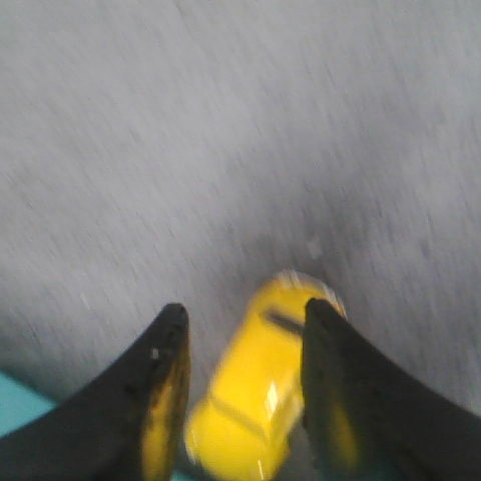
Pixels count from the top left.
> Measure how far the yellow beetle is from the gripper's fingertips.
Options: 0.117 m | 0.056 m | 0.013 m | 0.027 m
0.117 m
